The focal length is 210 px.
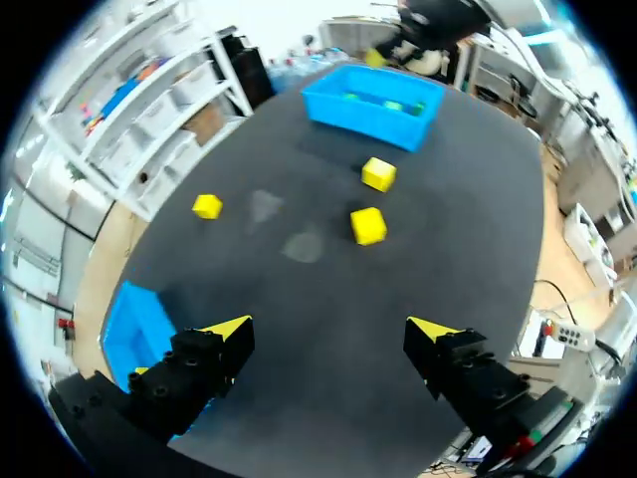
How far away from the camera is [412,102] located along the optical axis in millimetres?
349

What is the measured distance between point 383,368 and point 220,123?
186.4 centimetres

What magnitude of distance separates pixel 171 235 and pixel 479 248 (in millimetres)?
518

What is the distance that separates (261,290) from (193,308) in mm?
123

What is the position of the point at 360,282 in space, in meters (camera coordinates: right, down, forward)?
(0.039, 0.047, 0.247)

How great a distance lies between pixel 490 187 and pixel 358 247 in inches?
10.09

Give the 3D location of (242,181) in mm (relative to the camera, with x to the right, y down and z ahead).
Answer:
(-152, -109, 337)

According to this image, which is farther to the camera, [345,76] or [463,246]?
[345,76]

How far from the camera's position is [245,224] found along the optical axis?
301 mm

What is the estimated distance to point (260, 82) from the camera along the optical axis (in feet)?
4.310

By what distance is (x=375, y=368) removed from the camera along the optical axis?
0.672 feet

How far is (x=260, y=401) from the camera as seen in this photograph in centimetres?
20.1

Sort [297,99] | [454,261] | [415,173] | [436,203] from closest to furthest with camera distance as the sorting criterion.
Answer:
[454,261]
[436,203]
[415,173]
[297,99]

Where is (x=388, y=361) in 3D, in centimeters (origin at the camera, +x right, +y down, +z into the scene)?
(6.9, 13.6, 20.6)

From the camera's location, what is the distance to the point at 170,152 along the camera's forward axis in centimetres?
107.0

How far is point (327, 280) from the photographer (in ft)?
0.831

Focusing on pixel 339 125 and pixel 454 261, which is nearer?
pixel 454 261

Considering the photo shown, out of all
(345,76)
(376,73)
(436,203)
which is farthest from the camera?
(345,76)

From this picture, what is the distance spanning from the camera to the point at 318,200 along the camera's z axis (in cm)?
29.8

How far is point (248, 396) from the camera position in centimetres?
20.5

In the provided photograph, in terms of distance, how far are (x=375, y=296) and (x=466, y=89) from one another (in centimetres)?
230.0

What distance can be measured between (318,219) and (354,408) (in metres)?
0.251

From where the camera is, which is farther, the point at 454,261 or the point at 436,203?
the point at 436,203
